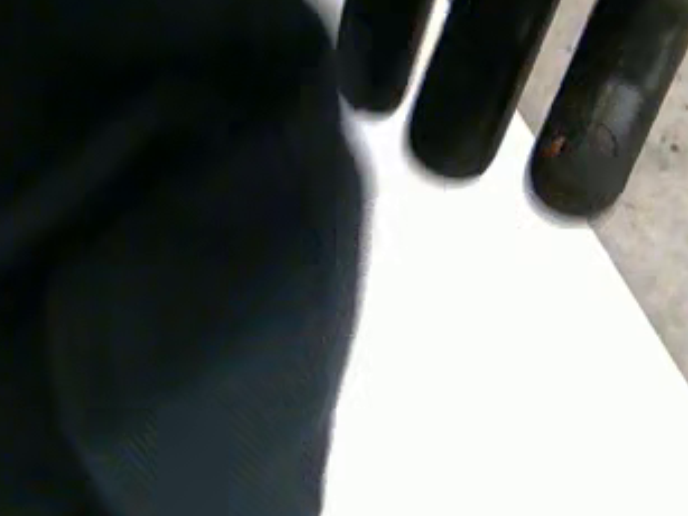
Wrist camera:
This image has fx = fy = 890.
**Question:** Please determine whether the spot at (x=482, y=117) is closer to the camera than the spot at (x=382, y=348).
**Answer:** yes

**Question:** For my depth test, please say which of the spot at (x=509, y=362) and the spot at (x=610, y=61) is the farther object.
**Answer:** The spot at (x=509, y=362), by depth.

**Question:** what depth is the spot at (x=527, y=270) at
In cm, please.
**Answer:** That's 47.7cm.

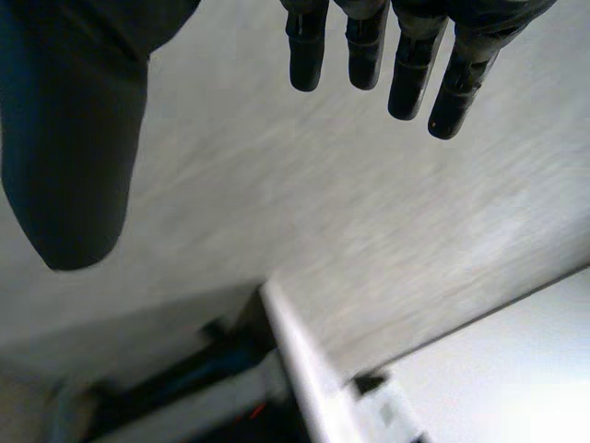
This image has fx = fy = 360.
**Question:** Please determine whether the spot at (x=126, y=313) is closer to the camera than the spot at (x=377, y=290).
**Answer:** yes

**Question:** For my depth test, please say which of the spot at (x=17, y=246) and the spot at (x=221, y=345) is the farther object.
**Answer:** The spot at (x=221, y=345), by depth.

**Question:** what depth is the spot at (x=14, y=380) at
In cm, please.
**Answer:** That's 112.0cm.

